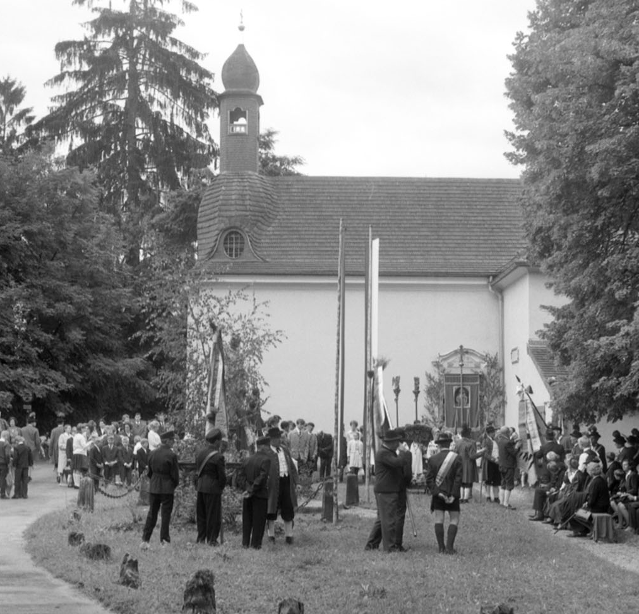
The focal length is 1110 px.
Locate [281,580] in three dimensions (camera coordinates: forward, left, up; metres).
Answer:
(12.44, 0.43, -3.07)

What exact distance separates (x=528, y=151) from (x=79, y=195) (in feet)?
90.8

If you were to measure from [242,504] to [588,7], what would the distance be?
33.8ft

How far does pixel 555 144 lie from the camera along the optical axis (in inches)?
734

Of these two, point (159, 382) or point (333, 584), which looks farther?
point (159, 382)

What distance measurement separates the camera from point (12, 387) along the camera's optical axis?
134 ft

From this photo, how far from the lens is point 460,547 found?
16055mm

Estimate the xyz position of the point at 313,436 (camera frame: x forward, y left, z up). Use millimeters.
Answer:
(29069, 157, -3387)

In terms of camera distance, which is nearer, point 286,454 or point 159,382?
point 286,454

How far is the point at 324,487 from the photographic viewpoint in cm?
2041

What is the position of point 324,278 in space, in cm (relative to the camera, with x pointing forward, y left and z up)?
(4002, -17, 102)

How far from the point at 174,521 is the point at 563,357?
8.68m

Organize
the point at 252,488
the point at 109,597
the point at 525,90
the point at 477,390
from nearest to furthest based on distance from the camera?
the point at 109,597, the point at 252,488, the point at 525,90, the point at 477,390

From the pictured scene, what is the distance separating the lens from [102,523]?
62.3ft

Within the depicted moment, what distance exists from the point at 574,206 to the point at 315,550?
7.83m

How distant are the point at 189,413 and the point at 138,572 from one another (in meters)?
8.81

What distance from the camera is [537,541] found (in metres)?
16.8

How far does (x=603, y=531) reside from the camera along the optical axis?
17505 millimetres

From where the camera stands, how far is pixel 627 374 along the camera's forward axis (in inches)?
734

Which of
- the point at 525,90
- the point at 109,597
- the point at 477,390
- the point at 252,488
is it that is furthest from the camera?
the point at 477,390

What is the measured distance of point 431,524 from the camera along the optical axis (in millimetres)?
19405

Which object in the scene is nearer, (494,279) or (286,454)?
(286,454)

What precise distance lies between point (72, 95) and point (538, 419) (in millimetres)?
31504
